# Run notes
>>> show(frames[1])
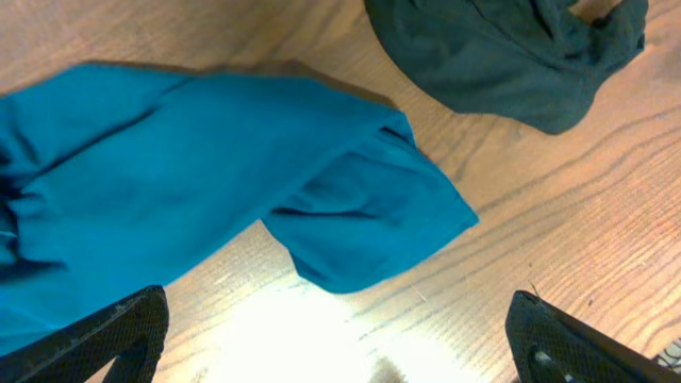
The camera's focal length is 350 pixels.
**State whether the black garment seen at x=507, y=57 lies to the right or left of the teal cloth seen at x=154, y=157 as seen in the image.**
right

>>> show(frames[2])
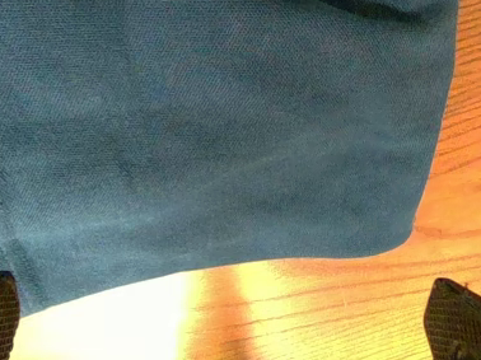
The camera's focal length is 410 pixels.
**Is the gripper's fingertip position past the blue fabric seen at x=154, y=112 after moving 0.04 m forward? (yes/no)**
No

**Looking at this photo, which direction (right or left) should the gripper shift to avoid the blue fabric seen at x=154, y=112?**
right

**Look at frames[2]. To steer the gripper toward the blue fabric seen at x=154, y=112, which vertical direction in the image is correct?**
up

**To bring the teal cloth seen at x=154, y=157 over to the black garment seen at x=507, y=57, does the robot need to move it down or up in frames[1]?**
up

